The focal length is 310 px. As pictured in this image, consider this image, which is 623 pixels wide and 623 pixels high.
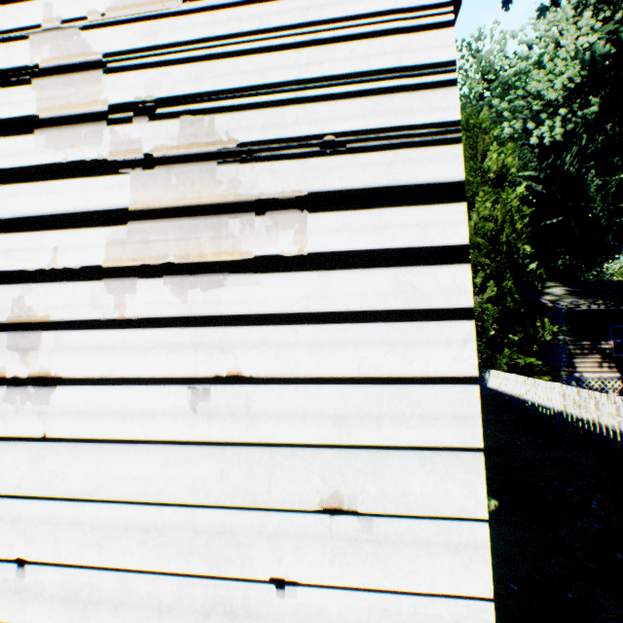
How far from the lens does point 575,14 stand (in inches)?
501

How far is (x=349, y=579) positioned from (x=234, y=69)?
2021mm

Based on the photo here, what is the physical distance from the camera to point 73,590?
1201 mm

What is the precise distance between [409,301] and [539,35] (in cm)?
1832

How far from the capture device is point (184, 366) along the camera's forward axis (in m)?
1.23

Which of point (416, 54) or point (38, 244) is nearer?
point (416, 54)

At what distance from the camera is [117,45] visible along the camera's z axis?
55.5 inches

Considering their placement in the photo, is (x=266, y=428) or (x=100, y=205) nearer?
(x=266, y=428)

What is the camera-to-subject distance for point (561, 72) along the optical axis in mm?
11766

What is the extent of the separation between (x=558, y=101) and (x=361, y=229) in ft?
54.5

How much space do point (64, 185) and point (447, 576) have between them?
214 cm

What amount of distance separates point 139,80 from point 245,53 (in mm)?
489

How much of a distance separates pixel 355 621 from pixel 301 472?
0.51 metres

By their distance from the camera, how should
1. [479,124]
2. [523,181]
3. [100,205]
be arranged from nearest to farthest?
[100,205] → [479,124] → [523,181]

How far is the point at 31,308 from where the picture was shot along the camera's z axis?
1341 mm

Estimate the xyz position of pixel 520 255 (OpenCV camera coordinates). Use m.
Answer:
(10.34, -2.77, 15.42)

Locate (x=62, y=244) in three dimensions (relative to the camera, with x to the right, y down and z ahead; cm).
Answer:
(-108, -29, 135)

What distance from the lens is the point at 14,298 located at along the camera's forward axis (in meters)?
1.36

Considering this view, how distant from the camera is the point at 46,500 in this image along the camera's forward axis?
125 centimetres

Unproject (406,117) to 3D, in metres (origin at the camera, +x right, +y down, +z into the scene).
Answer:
(0.37, -0.75, 1.20)

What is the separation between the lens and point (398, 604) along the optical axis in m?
1.05

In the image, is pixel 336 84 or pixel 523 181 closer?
pixel 336 84

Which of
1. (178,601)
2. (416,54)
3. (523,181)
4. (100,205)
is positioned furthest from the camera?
(523,181)
